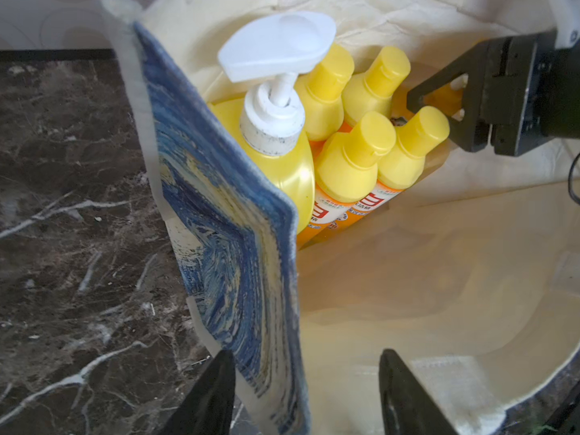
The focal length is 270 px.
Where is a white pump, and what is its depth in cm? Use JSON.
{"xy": [278, 46], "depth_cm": 10.5}
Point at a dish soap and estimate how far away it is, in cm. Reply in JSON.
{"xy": [321, 85], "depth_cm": 18.9}
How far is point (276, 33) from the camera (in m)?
0.107
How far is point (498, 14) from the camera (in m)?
0.209
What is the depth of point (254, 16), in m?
0.134
